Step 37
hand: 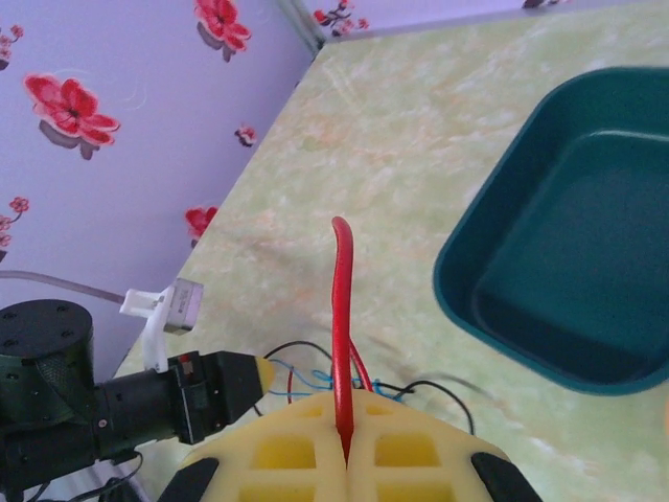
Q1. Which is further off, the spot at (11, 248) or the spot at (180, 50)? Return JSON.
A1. {"answer": "spot at (180, 50)"}

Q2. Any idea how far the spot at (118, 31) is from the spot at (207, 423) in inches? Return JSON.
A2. {"answer_in": 21.4}

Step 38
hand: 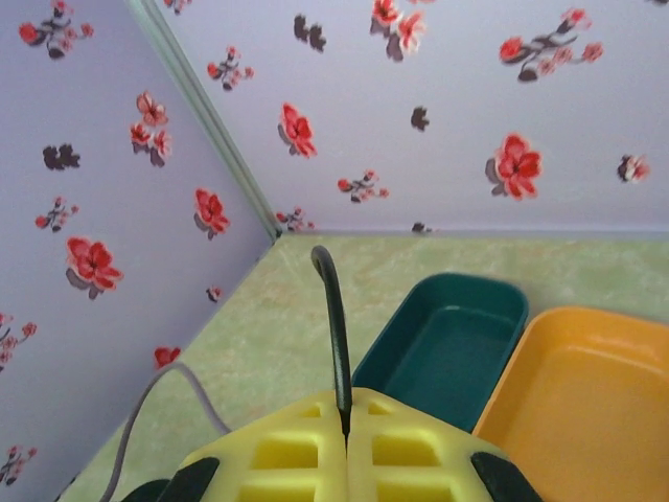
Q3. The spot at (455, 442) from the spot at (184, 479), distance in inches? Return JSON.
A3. {"answer_in": 1.7}

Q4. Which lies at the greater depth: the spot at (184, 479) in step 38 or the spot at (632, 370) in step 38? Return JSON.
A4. {"answer": "spot at (632, 370) in step 38"}

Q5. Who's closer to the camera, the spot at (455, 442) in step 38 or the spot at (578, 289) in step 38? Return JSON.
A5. {"answer": "spot at (455, 442) in step 38"}

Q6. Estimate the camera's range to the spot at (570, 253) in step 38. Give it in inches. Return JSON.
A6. {"answer_in": 24.4}

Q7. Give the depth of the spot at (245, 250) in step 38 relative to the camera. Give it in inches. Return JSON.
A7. {"answer_in": 39.8}

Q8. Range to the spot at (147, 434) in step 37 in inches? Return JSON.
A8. {"answer_in": 11.8}

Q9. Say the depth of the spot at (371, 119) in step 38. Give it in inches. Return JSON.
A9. {"answer_in": 28.5}

